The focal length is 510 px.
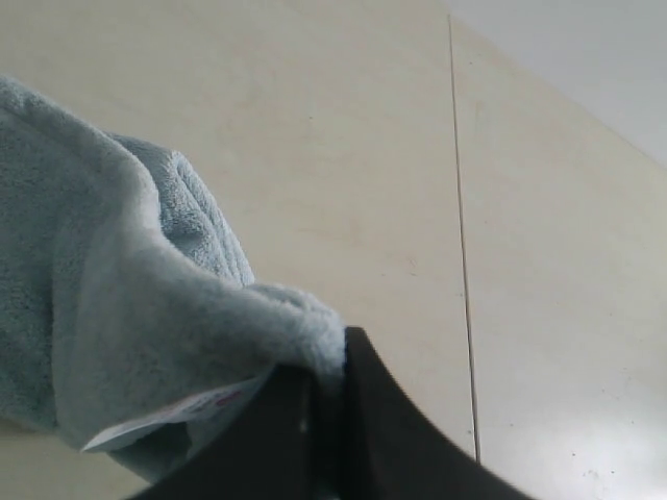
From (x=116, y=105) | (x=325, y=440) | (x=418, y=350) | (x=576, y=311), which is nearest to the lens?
(x=325, y=440)

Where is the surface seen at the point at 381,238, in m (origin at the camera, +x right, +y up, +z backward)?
(0.044, -0.009, -0.448)

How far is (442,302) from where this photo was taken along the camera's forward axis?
46.0cm

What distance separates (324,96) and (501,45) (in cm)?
37.2

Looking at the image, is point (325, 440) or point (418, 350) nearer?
point (325, 440)

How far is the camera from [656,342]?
661mm

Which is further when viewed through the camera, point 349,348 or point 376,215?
point 376,215

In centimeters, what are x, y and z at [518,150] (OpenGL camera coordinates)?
(23.4, 9.7, -64.5)

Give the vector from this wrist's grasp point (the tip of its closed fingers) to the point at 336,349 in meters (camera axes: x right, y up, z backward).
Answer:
(0.002, 0.008, 0.019)

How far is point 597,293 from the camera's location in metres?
0.623

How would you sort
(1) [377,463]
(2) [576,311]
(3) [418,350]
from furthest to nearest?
(2) [576,311] > (3) [418,350] > (1) [377,463]

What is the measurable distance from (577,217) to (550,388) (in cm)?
25.8

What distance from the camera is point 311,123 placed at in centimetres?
45.1

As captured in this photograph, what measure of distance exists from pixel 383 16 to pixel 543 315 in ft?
1.218

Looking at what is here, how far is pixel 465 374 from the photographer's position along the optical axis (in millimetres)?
444

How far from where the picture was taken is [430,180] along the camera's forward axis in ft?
1.702

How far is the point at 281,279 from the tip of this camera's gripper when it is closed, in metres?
0.256

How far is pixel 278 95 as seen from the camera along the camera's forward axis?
0.441m

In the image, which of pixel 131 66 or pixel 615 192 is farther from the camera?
pixel 615 192

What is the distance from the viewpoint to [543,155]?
67.7 cm

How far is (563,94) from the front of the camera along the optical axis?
78.8cm

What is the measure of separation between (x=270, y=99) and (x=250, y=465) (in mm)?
395

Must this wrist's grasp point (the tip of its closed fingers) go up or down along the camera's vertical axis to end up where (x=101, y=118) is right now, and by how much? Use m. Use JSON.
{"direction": "up", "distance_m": 0.104}

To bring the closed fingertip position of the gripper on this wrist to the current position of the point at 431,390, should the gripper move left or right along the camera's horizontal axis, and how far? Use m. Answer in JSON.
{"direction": "right", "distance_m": 0.082}

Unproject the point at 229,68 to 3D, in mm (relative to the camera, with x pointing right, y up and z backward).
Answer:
(-83, 130, -420)

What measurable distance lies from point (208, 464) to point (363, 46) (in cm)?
52.4

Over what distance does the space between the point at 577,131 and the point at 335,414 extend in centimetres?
78.0
